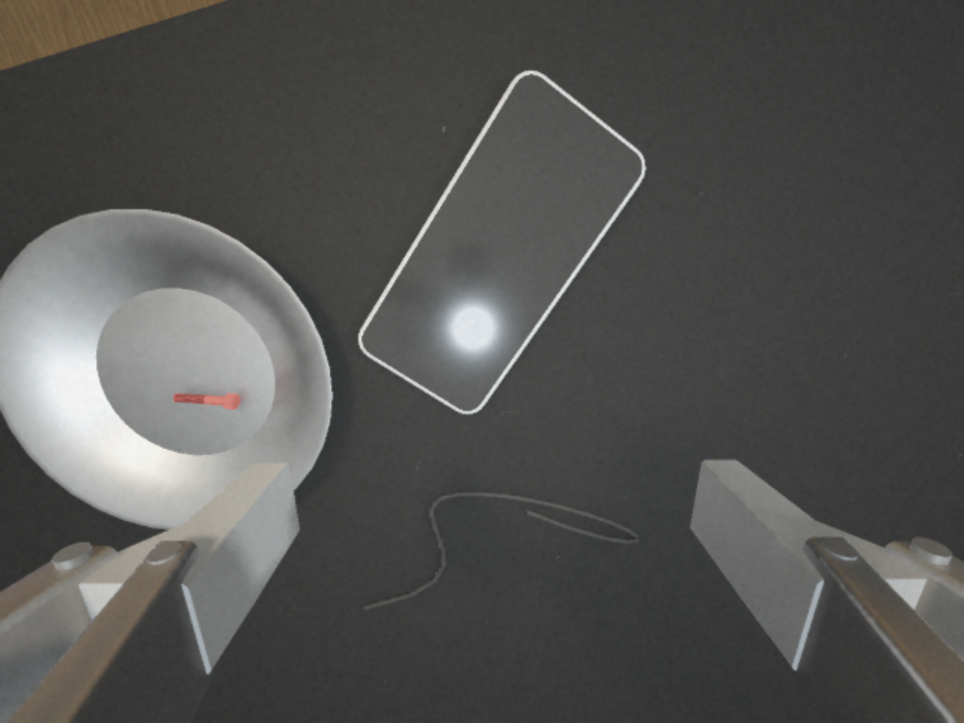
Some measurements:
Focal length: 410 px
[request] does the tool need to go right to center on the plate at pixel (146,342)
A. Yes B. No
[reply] B. No
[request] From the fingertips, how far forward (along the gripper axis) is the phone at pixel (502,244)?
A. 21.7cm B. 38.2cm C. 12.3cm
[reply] C. 12.3cm
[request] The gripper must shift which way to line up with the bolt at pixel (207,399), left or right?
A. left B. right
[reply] A. left
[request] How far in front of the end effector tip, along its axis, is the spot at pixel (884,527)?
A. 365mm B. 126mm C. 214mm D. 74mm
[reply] B. 126mm
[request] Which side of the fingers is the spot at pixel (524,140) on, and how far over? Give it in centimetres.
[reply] Right by 1.7cm
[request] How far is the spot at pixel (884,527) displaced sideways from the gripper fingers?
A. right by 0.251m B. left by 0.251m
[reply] A. right by 0.251m
